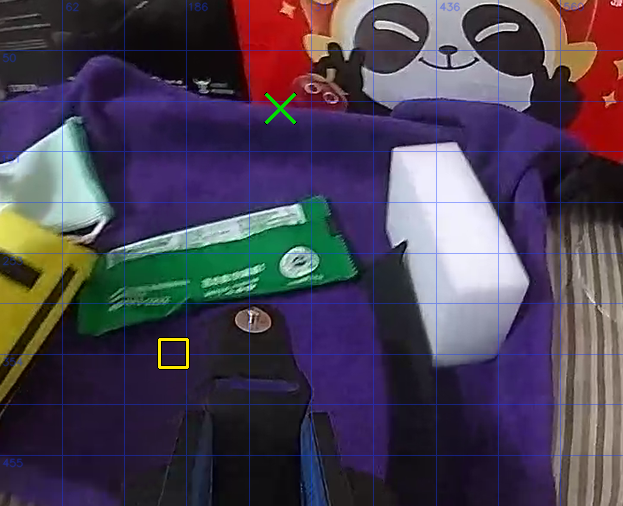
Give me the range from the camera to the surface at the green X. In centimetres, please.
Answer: 26.8
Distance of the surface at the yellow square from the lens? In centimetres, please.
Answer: 22.0
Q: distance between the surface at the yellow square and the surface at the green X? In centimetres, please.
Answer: 13.5
